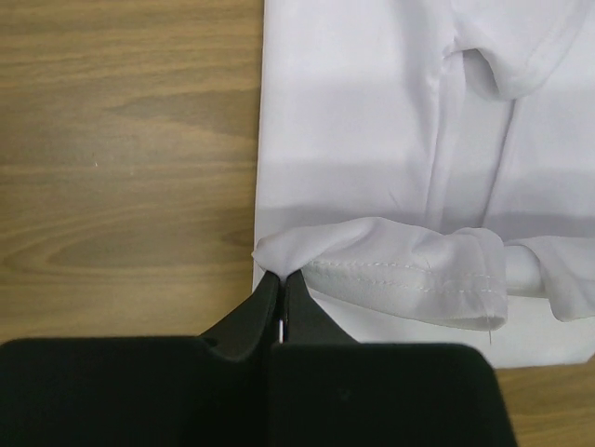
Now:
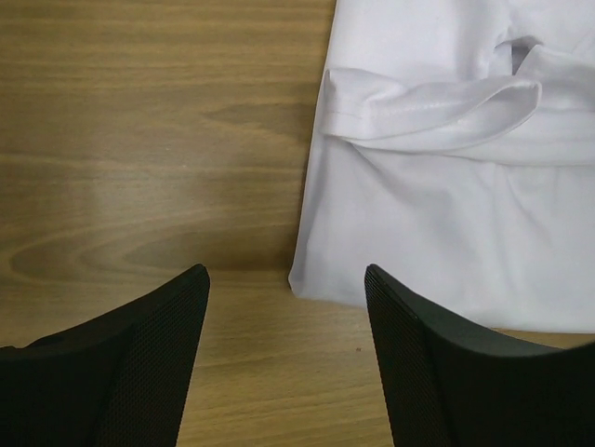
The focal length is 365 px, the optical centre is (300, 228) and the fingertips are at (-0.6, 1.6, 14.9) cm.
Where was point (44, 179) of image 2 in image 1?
out of view
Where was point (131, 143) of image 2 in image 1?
[35, 146]
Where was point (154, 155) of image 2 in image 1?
[64, 156]
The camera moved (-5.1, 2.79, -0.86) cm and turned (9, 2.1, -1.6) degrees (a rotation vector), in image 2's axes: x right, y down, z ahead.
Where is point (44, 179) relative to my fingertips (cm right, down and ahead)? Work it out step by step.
Match in image 1: out of view, so can't triangulate
Depth by eye ≈ 18.6 cm
Right of the camera ≈ -13.2 cm
Down from the camera ≈ -2.6 cm
From the fingertips = (right, down, depth) - fingertips = (-13.2, -2.6, 18.6) - (-0.6, 1.6, 14.9) = (-12.6, -4.2, 3.7) cm
Between the fingers? no
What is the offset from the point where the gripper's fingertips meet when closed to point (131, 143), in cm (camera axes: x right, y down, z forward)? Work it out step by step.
Match in image 1: (35, 146)
Lens distortion: small
Without the rotation = (35, 146) rotated by (-9, -2.1, 1.6) degrees = (22, 196)
Shift in x = 22 - 131 = -109 px
Pixels from centre = 22 - 300 = -278 px
Depth = (focal length × move right - pixels from centre × move ahead) / shift = (365 × (-5.1) - (-278) × (-0.86)) / (-109) = (-1861.5 - 239.08) / (-109) = -2100.58 / (-109) = 19.3 cm
Right of the camera = (x - centre x) × depth / focal length = (131 - 300) × 19.3 / 365 = -8.9 cm
Down from the camera = (y - centre y) × depth / focal length = (143 - 228) × 19.3 / 365 = -4.5 cm
From the fingertips = (right, down, depth) - fingertips = (-8.9, -4.5, 19.3) - (-0.6, 1.6, 14.9) = (-8.3, -6.1, 4.4) cm
Between the fingers? no
